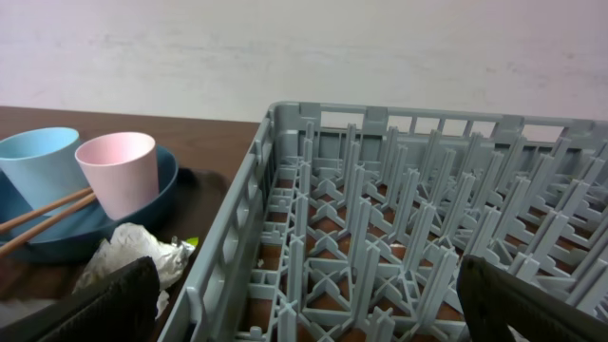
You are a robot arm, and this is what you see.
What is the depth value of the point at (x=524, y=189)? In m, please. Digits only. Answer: 0.297
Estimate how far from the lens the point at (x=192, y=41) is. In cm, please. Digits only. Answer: 54.1
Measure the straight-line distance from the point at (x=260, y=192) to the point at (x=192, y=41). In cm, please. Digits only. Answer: 36.2
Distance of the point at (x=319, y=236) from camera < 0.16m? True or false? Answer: false
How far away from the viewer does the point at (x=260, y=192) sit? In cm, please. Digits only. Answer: 32.6
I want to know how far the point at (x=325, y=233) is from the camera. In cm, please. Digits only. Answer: 32.0
